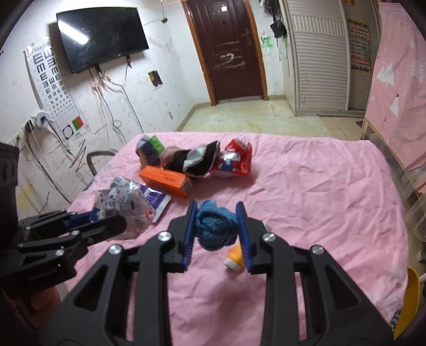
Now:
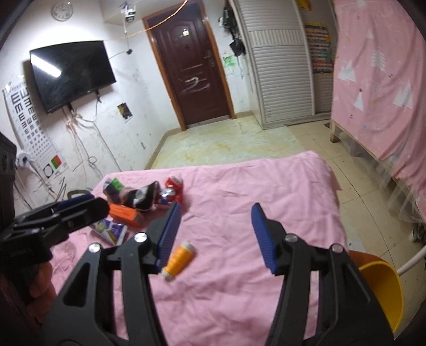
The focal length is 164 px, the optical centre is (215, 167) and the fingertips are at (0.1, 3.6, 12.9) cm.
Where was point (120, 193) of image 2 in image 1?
[161, 153]
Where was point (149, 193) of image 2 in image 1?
[207, 155]
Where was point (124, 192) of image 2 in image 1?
[168, 152]
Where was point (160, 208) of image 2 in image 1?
[216, 176]
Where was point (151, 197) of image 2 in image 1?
[210, 159]
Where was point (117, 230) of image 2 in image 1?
[155, 199]
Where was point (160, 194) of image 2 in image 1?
[221, 158]
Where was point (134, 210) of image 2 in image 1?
[182, 176]
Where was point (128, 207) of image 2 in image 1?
[173, 171]
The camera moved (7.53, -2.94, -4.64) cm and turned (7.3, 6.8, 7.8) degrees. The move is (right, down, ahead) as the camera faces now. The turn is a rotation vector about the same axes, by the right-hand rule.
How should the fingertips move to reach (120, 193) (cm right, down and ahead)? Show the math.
Same point in image 1: (161, 153)
Lens distortion: too large to triangulate
Depth: about 28.5 cm
Right of the camera: about -19.1 cm
Down from the camera: about 5.1 cm
Offset = (right, down, depth) - fingertips = (-19.1, 5.1, 28.5) - (0.1, 3.6, 12.9) = (-19.2, 1.5, 15.6) cm
Between the fingers? no
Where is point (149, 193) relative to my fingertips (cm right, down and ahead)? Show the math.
Same point in image 1: (207, 155)
Lens distortion: too large to triangulate
Depth: about 25.4 cm
Right of the camera: about -11.0 cm
Down from the camera: about 4.3 cm
Offset = (right, down, depth) - fingertips = (-11.0, 4.3, 25.4) - (0.1, 3.6, 12.9) = (-11.1, 0.7, 12.5) cm
Between the fingers? no
